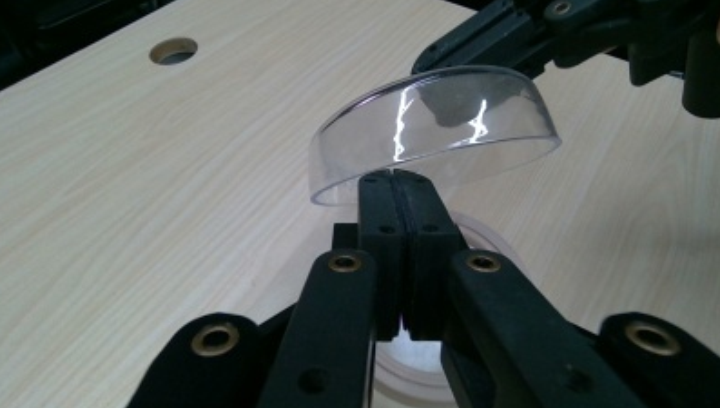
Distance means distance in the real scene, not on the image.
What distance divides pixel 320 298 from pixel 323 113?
301 millimetres

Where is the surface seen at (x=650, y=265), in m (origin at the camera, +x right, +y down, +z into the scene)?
(0.194, 0.041, 0.258)

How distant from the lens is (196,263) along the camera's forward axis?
0.866 ft

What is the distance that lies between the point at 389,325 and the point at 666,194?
30.8 cm

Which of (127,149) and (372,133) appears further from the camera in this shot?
(127,149)

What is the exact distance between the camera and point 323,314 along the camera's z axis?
0.062 metres

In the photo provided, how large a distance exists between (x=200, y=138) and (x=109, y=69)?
153mm

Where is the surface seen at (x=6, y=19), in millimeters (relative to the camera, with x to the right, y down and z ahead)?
(-795, -416, 882)

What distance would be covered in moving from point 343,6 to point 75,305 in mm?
398

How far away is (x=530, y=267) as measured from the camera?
25.9 cm

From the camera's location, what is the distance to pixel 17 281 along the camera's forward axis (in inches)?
10.16

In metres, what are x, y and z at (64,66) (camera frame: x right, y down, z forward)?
(-0.301, -0.141, 0.398)

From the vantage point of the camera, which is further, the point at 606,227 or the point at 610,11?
the point at 606,227

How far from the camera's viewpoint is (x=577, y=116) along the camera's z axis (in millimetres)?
343

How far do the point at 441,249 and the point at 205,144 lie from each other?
294mm

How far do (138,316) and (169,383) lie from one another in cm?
22.8

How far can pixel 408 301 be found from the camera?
0.086 metres

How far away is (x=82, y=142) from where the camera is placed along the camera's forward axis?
0.333 m

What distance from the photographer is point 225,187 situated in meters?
0.302

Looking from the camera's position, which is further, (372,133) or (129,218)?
(129,218)

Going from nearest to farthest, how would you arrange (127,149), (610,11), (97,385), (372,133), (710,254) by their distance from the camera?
(372,133), (610,11), (97,385), (710,254), (127,149)

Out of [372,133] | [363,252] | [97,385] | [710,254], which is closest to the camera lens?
[363,252]

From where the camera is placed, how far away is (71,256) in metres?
0.269
